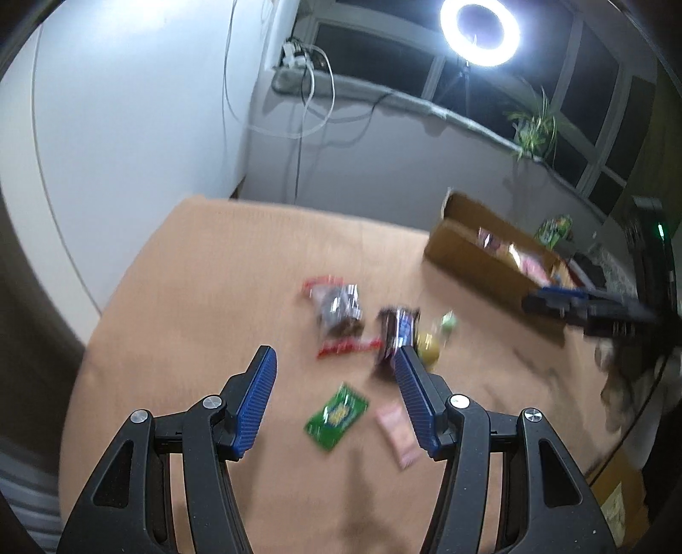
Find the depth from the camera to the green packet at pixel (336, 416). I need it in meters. 0.166 m
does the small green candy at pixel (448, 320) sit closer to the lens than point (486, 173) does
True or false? true
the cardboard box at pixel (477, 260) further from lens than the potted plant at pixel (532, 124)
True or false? false
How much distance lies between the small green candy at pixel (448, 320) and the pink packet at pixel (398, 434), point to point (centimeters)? 13.8 cm
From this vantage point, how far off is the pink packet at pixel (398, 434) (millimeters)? 164 mm
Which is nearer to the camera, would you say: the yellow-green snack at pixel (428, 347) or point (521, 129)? the yellow-green snack at pixel (428, 347)
